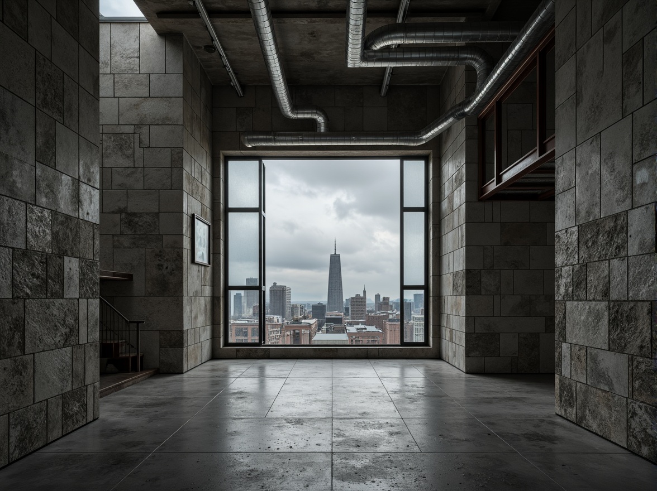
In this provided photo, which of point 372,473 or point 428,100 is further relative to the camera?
point 428,100

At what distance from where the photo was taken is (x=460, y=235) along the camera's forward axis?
864 cm

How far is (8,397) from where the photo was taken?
3709mm

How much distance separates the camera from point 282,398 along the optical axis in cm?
605

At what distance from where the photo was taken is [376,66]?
7875mm

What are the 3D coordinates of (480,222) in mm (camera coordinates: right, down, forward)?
(2364, -360, 8188)

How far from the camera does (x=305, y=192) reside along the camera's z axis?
1125 cm

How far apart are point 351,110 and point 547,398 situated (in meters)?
6.69

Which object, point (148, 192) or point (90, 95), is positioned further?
point (148, 192)

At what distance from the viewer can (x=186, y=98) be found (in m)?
8.68

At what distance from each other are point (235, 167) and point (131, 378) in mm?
5202

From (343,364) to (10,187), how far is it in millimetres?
6591

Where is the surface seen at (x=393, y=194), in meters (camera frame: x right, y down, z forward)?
(1.36, -1.07, 11.05)

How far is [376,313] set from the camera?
1105cm

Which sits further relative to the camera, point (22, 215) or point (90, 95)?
point (90, 95)

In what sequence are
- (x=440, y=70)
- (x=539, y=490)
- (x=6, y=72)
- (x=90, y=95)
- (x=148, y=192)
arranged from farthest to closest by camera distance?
(x=440, y=70) > (x=148, y=192) > (x=90, y=95) > (x=6, y=72) > (x=539, y=490)

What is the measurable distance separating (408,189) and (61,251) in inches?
301

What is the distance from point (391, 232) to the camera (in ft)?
36.2

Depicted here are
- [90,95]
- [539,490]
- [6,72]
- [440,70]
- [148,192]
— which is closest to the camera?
[539,490]

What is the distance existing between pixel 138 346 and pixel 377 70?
21.0 feet

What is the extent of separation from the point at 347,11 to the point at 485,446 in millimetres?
4821

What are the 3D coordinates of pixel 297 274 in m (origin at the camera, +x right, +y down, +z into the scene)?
(-0.66, 0.62, 11.30)

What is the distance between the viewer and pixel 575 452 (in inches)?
157
